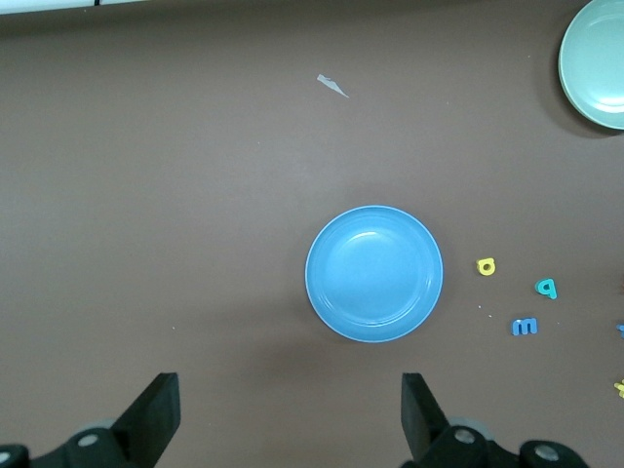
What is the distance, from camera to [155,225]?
0.56 metres

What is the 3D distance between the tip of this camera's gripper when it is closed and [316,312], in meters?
0.38

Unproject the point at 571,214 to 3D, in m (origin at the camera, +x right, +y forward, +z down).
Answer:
(0.388, 0.565, -0.035)

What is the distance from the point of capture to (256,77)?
549mm

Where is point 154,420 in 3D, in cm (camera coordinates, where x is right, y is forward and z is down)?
(-5.4, 12.7, 6.2)

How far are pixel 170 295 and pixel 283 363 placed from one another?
19.6 centimetres

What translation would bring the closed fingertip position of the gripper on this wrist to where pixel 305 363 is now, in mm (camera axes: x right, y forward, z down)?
(-4, 404, 126)

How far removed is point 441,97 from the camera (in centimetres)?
55.4

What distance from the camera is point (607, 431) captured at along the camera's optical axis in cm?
58.1

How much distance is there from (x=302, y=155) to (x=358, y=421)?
410 mm

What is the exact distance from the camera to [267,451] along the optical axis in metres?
0.57

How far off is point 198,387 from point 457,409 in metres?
0.40

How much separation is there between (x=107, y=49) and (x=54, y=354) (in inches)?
18.03

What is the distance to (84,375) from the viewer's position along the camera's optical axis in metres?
0.56

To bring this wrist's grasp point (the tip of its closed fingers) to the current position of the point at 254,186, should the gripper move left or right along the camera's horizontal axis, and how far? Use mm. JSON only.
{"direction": "left", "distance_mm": 78}

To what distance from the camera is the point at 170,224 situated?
0.56 meters

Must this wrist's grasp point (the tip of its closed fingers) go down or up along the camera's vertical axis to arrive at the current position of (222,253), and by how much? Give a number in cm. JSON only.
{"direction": "up", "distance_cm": 4.0}

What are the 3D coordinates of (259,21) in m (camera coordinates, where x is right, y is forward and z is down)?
(-0.080, 0.545, -0.314)

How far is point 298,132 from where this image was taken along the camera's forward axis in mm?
553

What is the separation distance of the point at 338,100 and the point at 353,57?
0.221 feet

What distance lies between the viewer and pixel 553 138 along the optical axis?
0.56 metres

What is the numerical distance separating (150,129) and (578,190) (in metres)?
0.64
